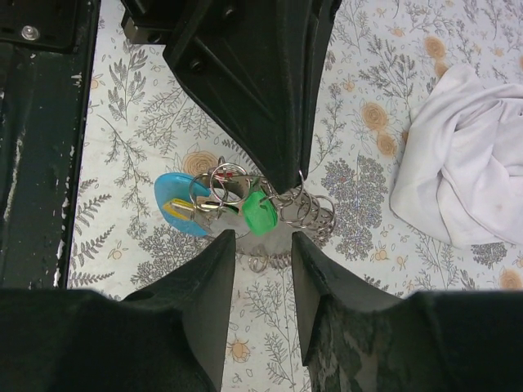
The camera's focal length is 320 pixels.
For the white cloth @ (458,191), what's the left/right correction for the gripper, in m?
Looks like 0.246 m to the right.
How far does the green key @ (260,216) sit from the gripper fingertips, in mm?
25 mm.
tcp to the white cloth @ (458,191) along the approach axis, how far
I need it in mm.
Looks like 186 mm.
